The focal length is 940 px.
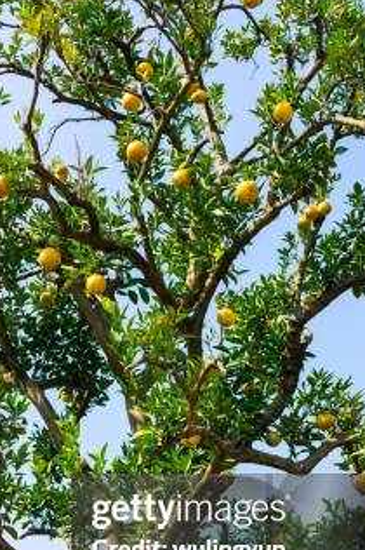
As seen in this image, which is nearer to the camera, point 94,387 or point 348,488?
point 348,488

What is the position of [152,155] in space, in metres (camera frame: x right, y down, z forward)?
(-0.26, -1.01, 8.07)

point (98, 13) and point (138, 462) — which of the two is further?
point (98, 13)

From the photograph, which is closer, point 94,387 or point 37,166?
point 37,166

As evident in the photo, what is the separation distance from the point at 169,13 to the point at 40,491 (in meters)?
4.28

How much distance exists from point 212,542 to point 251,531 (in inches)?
14.1

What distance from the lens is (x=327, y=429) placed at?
8.09 m

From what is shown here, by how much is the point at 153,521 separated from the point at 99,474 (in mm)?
805

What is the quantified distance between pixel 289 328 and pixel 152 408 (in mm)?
2047

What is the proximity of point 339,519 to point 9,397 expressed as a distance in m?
3.03

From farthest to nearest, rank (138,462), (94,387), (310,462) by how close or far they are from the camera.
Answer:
(94,387)
(310,462)
(138,462)

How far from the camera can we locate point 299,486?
26.2 ft

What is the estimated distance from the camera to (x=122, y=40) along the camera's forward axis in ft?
30.1

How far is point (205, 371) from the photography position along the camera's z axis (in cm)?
630

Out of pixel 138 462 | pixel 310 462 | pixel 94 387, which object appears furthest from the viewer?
pixel 94 387

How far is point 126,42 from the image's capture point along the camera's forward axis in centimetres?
918

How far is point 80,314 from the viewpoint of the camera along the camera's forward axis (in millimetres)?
10093

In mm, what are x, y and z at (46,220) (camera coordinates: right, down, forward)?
(-1266, -505, 8710)

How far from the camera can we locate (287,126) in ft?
26.7

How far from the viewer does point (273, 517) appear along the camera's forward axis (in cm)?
812

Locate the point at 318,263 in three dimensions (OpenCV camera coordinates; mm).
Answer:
(1282, -102, 8892)

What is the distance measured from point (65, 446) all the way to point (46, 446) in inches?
117

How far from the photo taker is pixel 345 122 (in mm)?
8556
